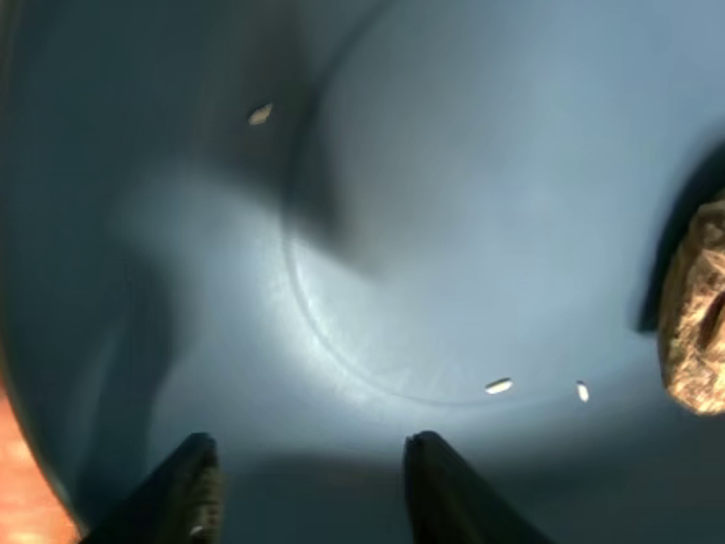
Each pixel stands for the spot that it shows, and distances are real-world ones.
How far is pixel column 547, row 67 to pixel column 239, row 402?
Roughly 9.8 centimetres
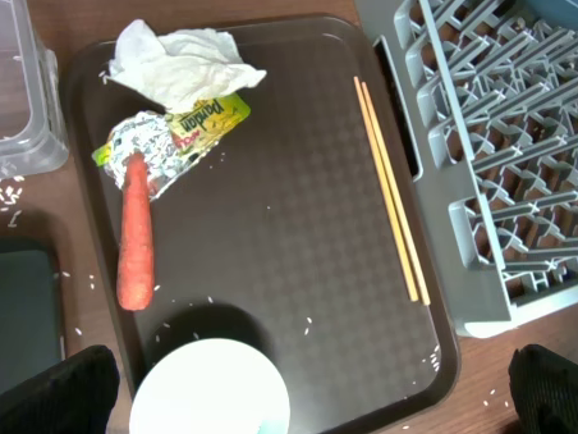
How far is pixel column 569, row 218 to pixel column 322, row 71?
Roughly 32.4 centimetres
